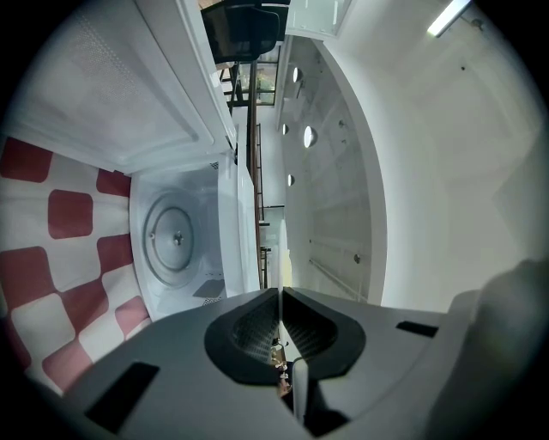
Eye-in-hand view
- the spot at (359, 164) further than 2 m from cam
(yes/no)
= yes
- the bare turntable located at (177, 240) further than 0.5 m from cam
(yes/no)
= no
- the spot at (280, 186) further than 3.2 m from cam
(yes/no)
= yes
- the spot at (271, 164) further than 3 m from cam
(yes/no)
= yes
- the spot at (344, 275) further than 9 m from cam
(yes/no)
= no
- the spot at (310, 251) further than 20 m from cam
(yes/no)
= no
